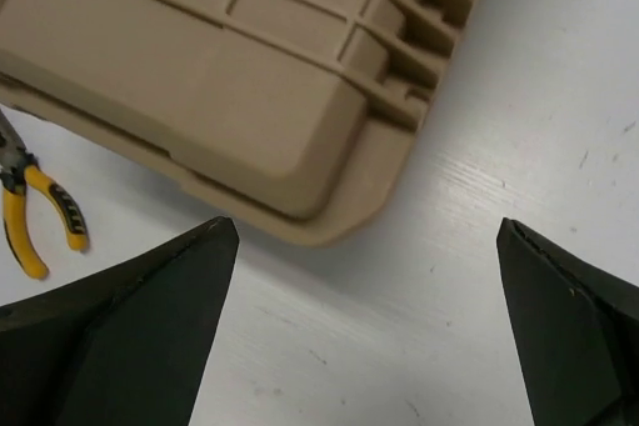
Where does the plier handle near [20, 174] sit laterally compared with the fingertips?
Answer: 30.1 cm left, more or less.
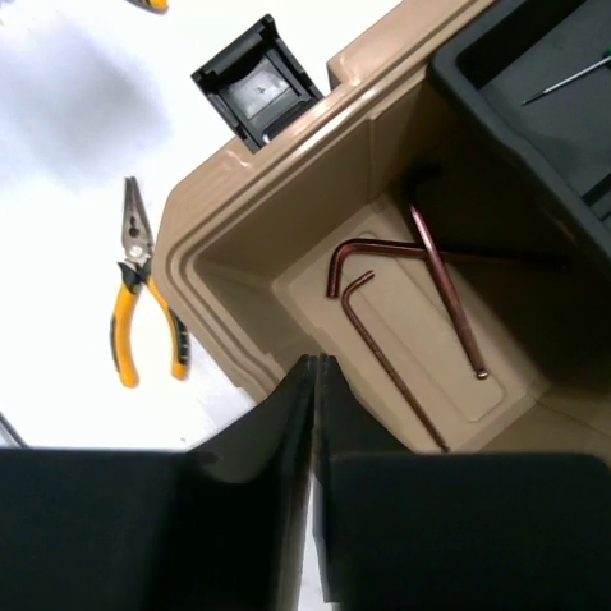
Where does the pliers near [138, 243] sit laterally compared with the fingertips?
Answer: 15.1 cm left, more or less.
